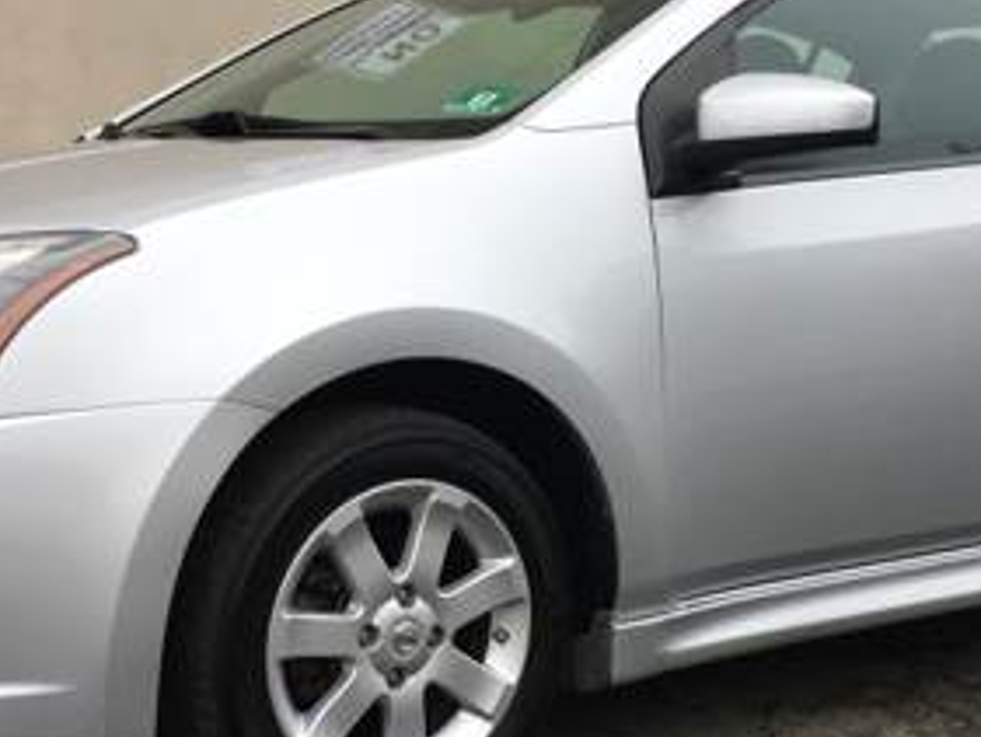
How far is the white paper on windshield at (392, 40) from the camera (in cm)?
393.0
